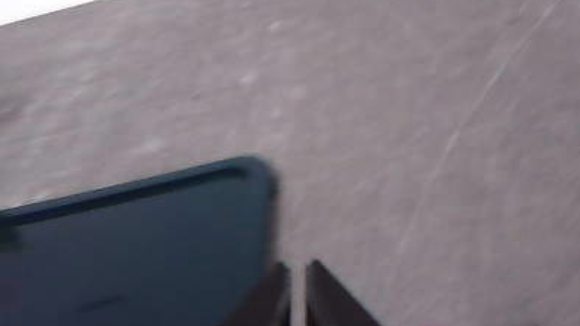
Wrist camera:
Input: Which way is the black tray at (33, 316), left or right of the gripper jaws?
a) right
b) left
Output: b
Input: Along the gripper's pointing direction, would the black tray at (33, 316) lie beyond a 7cm advance?
a) Yes
b) No
Output: a
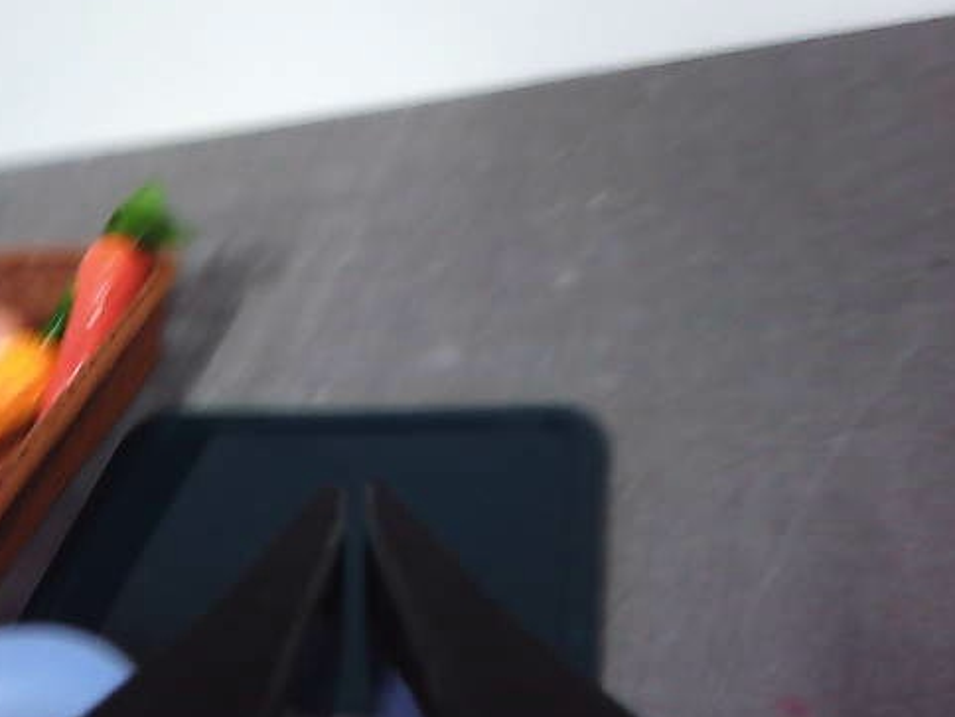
Input: Which way is the black tray at (490, 496), left or right of the gripper jaws?
a) right
b) left
Output: a
Input: Along the gripper's pointing direction, would the black tray at (490, 496) lie beyond a 20cm advance?
a) Yes
b) No
Output: a
